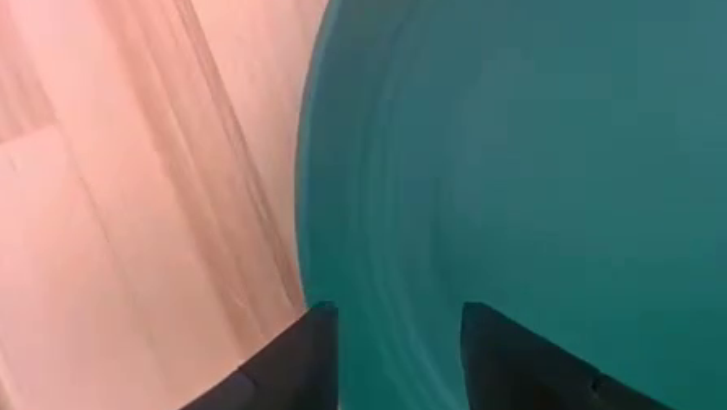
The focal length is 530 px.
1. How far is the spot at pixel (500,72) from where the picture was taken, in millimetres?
The distance from the camera to the spot at pixel (500,72) is 128 mm.
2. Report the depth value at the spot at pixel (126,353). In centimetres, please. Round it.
Relative to the camera, the spot at pixel (126,353) sits at a depth of 13 cm.
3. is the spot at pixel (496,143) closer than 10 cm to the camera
No
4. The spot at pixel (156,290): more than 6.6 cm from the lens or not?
Yes
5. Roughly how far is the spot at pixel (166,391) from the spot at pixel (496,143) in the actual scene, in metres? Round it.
As the crow flies, the spot at pixel (166,391) to the spot at pixel (496,143) is 0.11 m.
